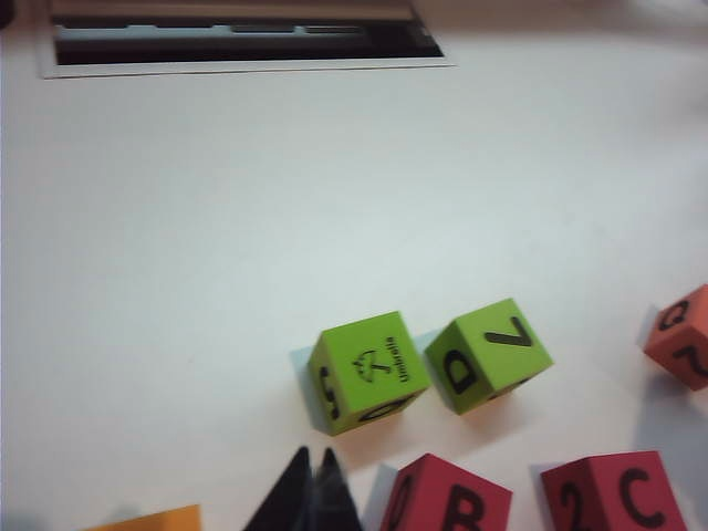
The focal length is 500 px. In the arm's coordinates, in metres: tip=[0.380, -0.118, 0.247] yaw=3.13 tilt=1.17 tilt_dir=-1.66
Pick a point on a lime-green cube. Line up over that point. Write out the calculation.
Lime-green cube: at (367, 370)
Going straight down, the gripper lands: below the image
Offset right in the image ≈ 0.043 m
Offset up in the image ≈ 0.100 m
Image right, in the arm's axes = (cos(yaw), sin(yaw)) = (cos(3.13), sin(3.13)) = (-1.000, 0.012)
Image up, in the arm's axes = (-sin(yaw), cos(yaw)) = (-0.012, -1.000)
Move = offset right × image right + offset up × image up = 0.043 × (-1.000, 0.012) + 0.100 × (-0.012, -1.000) = (-0.044, -0.099) m
Goal = tip + move = (0.380, -0.118) + (-0.044, -0.099) = (0.336, -0.217) m
Length of the move = √((-0.044)² + (-0.099)²) = 0.108 m
Lined up before moving (within 0.02 m)? 0.108 ≥ 0.02, so no
